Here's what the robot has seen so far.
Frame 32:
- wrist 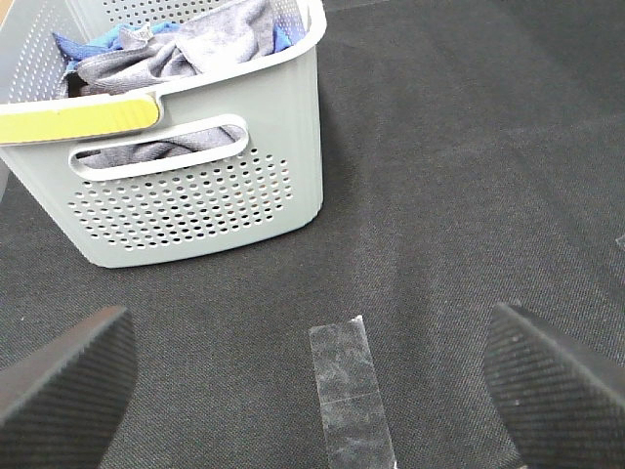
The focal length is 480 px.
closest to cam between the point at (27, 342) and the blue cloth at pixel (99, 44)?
The point at (27, 342) is nearer the lens.

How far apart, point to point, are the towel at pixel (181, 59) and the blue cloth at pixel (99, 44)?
I'd say 15.1 cm.

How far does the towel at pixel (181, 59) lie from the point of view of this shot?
It's 47.7 cm away.

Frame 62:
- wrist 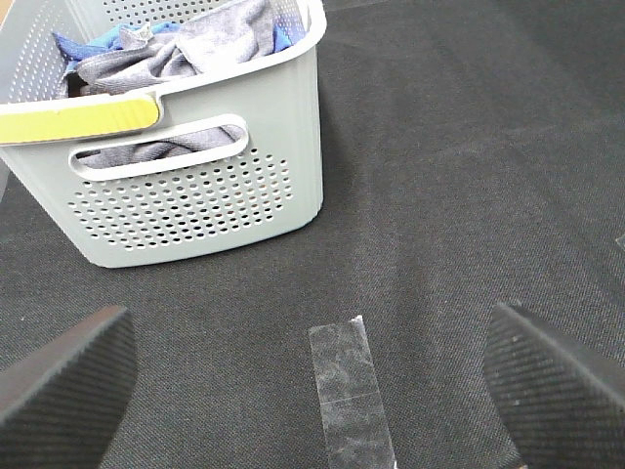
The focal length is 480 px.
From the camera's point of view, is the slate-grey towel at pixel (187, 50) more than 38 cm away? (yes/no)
Yes

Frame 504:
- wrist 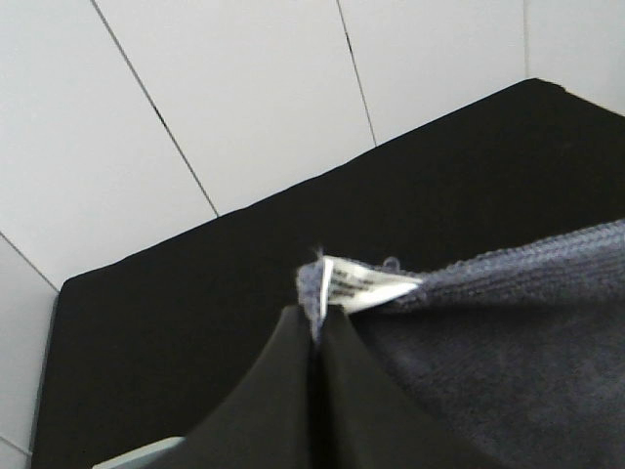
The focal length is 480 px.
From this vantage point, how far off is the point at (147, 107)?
About 85.9 cm from the camera.

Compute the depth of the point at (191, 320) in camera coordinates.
I'd estimate 84.8 cm.

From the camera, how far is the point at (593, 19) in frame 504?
The depth is 112.6 cm.

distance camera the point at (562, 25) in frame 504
110.6 cm.

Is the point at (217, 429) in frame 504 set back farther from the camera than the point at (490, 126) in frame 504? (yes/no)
No

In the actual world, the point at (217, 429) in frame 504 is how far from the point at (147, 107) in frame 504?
Around 86.6 cm.

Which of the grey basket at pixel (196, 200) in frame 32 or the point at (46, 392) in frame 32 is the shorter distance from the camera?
The point at (46, 392) in frame 32 is nearer.

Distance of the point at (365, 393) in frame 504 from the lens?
The camera is 7.9 cm from the point at (365, 393) in frame 504.

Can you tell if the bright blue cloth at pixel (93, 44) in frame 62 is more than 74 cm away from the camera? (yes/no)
No

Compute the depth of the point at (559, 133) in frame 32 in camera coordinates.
Around 51.4 cm.

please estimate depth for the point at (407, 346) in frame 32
The depth is 37.6 cm.

